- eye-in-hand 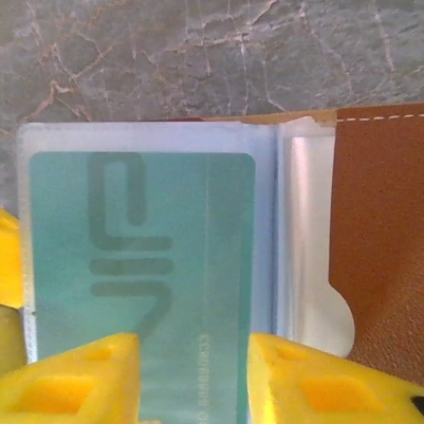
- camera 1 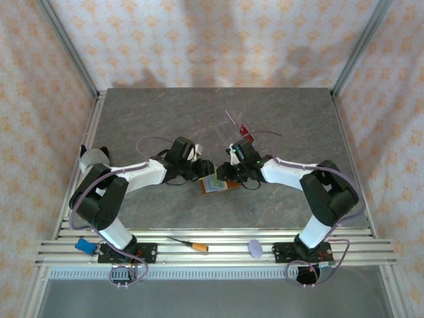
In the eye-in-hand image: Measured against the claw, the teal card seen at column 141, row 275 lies left.
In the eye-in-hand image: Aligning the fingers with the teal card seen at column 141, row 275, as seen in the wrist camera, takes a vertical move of 1.1 cm up.
